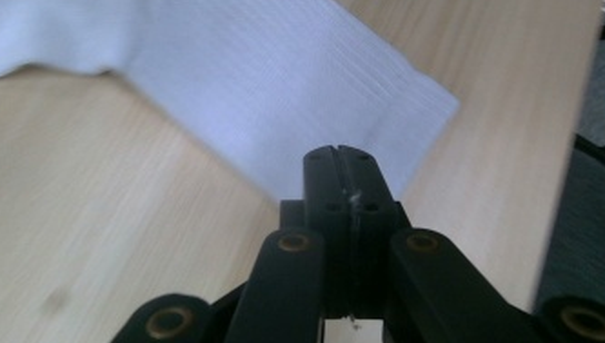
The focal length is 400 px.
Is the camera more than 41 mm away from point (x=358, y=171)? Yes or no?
Yes.
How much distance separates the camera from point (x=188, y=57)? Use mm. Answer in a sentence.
From the viewpoint of this photo, point (x=188, y=57) is 134 mm away.
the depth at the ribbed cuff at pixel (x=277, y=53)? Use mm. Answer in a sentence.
The range from the camera to the ribbed cuff at pixel (x=277, y=53) is 141 mm.
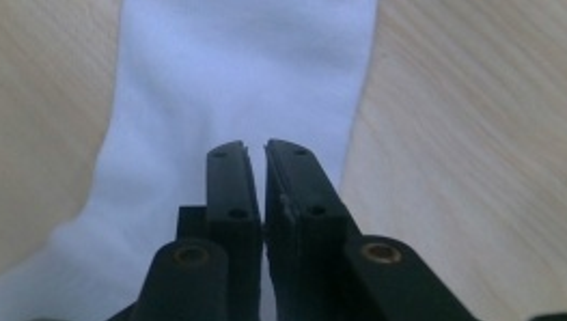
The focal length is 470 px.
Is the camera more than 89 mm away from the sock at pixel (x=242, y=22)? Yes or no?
Yes.
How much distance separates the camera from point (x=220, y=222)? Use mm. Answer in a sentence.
From the viewpoint of this photo, point (x=220, y=222) is 76 mm away.
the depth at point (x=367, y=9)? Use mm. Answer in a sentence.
The range from the camera to point (x=367, y=9) is 159 mm.
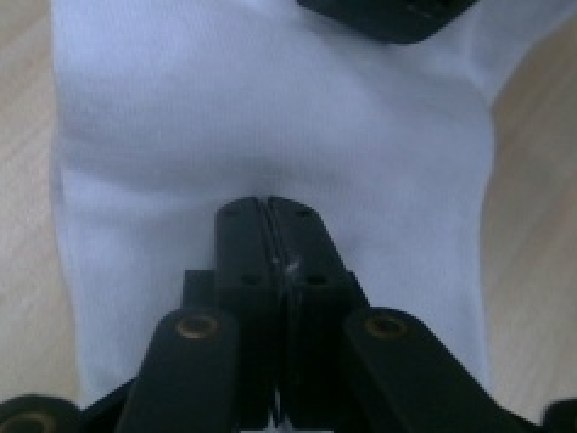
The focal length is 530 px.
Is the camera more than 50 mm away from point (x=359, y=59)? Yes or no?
Yes.
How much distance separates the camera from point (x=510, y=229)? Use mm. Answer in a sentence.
From the viewpoint of this photo, point (x=510, y=229) is 146 mm away.
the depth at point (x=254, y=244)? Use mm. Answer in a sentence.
The range from the camera to point (x=254, y=244) is 82 mm.
